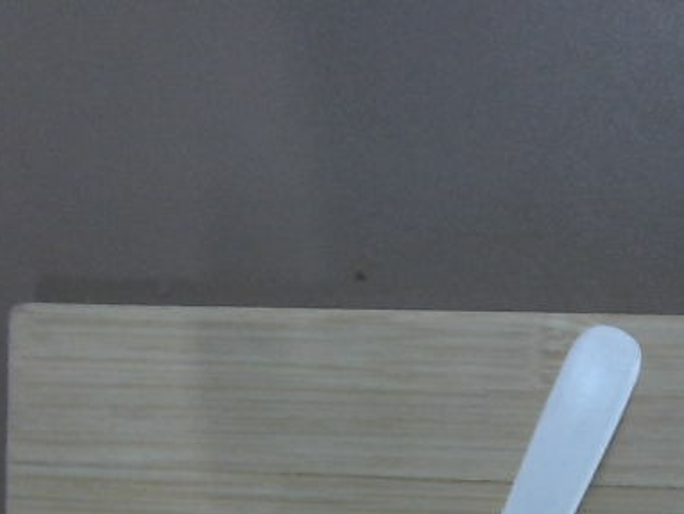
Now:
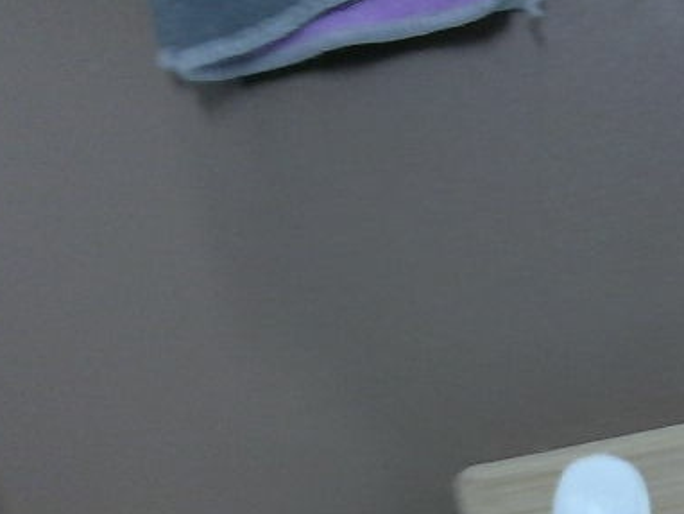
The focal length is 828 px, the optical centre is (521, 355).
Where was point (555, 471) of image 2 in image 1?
[119, 321]
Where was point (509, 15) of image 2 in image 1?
out of view
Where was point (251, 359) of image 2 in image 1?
out of view
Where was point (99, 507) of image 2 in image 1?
out of view
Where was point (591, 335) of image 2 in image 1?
[217, 193]
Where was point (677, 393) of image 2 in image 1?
[292, 276]
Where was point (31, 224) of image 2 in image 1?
out of view
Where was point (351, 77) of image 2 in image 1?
out of view
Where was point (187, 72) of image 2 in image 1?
out of view
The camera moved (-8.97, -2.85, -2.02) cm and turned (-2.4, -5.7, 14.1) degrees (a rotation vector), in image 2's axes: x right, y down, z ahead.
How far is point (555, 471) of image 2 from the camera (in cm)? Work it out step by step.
Same point in image 1: (119, 321)
Lens distortion: small
Corrected for the turn = (119, 321) rotated by (2.4, 5.7, -14.1) degrees = (215, 374)
Disparity in x = 215 − 555 = -340 px
Pixels from centre = 215 − 521 = -306 px
Depth = (focal length × move right − pixels from centre × move ahead) / disparity = (828 × (-8.97) − (-306) × (-2.02)) / (-340) = (-7427.16 − 618.12) / (-340) = -8045.28 / (-340) = 23.7 cm
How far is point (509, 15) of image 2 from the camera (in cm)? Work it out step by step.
Same point in image 1: out of view, so can't triangulate
Depth ≈ 24.6 cm
